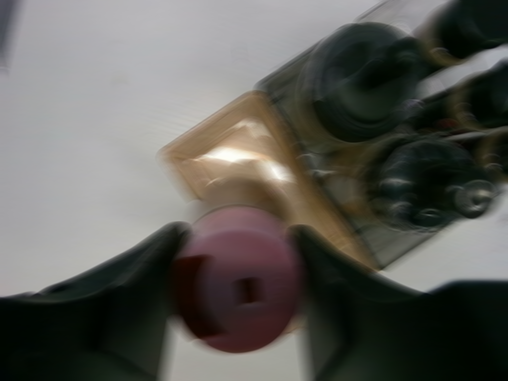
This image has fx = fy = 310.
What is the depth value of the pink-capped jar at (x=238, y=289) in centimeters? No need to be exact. 11 cm.
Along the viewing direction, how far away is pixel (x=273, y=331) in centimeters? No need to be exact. 11 cm.
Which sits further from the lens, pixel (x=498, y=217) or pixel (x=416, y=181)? Pixel (x=498, y=217).
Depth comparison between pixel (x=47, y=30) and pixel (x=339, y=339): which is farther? Pixel (x=47, y=30).
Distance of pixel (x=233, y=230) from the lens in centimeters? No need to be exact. 10 cm.
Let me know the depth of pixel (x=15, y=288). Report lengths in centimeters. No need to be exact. 28 cm.
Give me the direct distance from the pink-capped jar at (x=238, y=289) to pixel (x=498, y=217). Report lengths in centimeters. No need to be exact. 30 cm.
